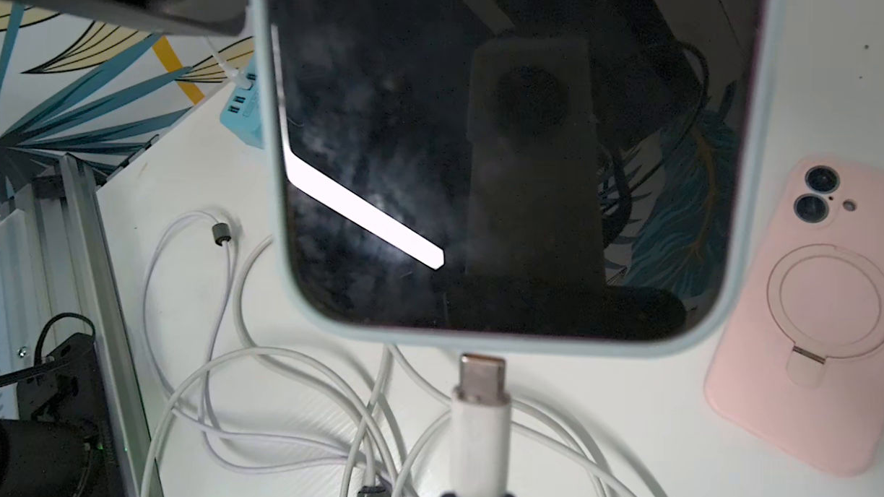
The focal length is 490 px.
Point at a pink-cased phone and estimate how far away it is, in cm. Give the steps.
Pixel: (806, 368)
Edge pixels: (779, 447), (877, 170)
Apparent size = √((877 − 779)² + (447 − 170)²) = 294 px
True size ≈ 15.4 cm
Distance = focal length × true size ÷ apparent size = 490 × 15.4 ÷ 294 = 25.7 cm
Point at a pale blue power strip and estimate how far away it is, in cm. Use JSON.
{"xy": [243, 122], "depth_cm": 40.8}
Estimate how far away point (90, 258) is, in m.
0.454
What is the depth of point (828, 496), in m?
0.236
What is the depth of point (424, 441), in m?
0.299
